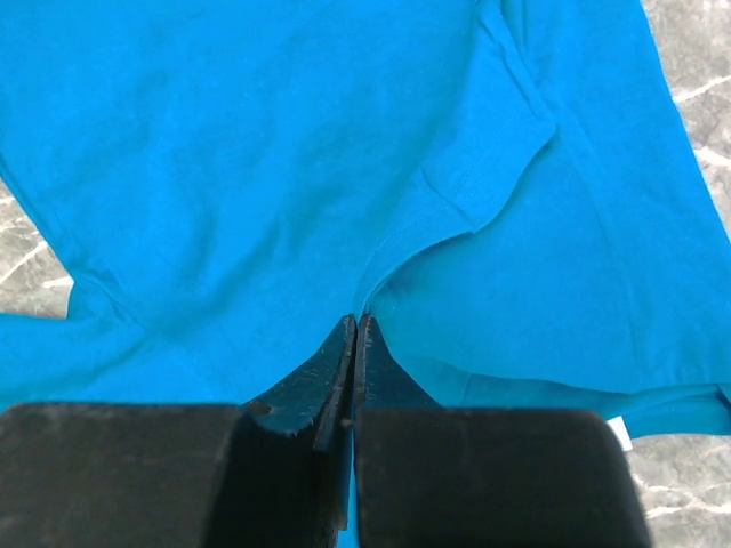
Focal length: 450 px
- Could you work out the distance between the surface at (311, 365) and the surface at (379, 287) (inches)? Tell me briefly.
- distance from the surface at (311, 365) to the surface at (379, 287) is roughly 5.5 in
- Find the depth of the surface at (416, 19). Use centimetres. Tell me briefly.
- Measured from the camera, the surface at (416, 19) is 22.6 cm away.
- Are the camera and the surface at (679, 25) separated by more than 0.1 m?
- Yes.
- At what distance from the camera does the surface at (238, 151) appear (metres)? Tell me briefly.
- From where the picture was taken, the surface at (238, 151) is about 0.234 m away.
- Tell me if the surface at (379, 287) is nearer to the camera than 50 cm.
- Yes.
